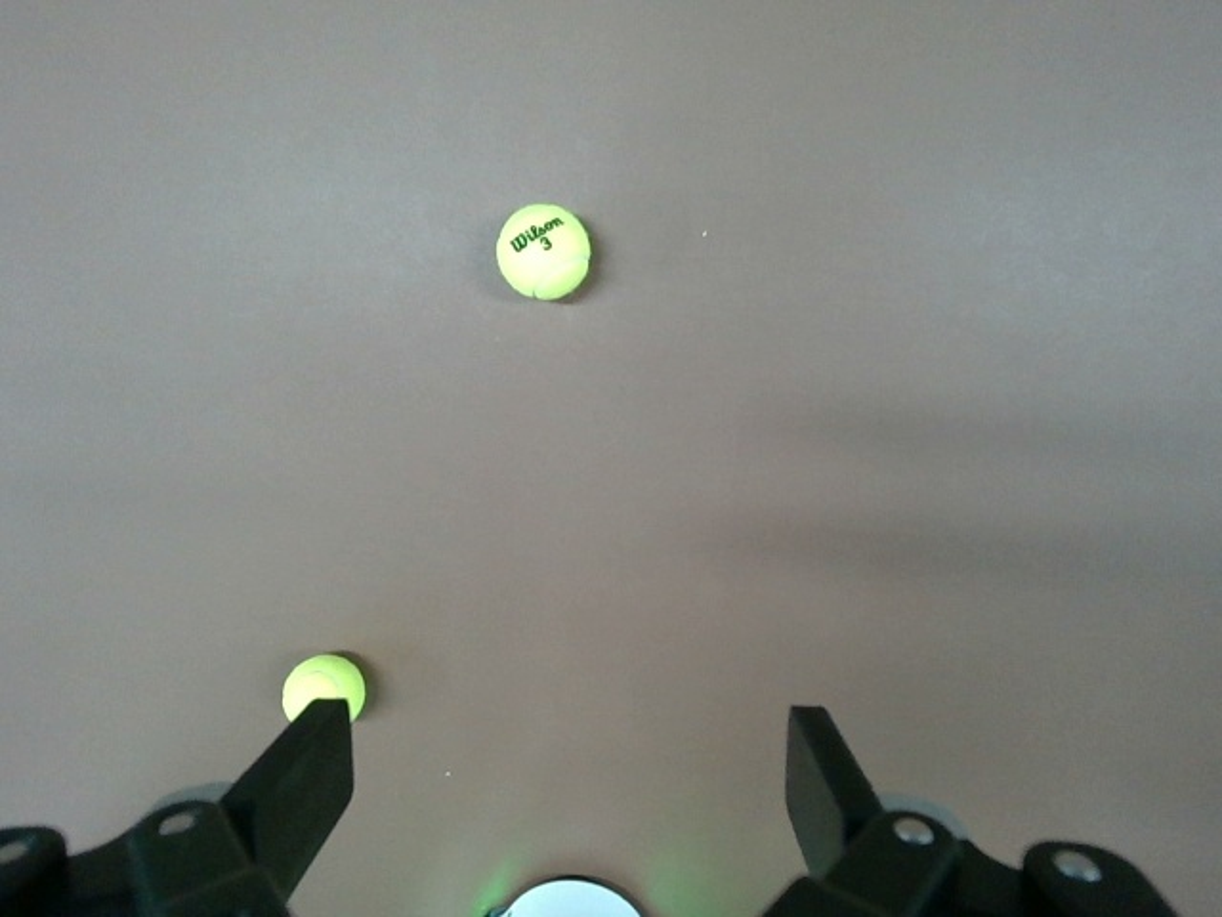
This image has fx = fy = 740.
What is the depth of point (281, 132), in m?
0.574
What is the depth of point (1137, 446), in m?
0.590
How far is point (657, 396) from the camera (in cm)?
60.2
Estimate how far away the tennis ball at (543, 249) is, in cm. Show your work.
Actual span ~ 6.6 cm
Edges: (543, 205), (543, 298)
Span in pixels = 298 - 205 = 93 px
Distance = focal length * actual span / span in pixels = 740 * 6.6 / 93 = 52.5 cm
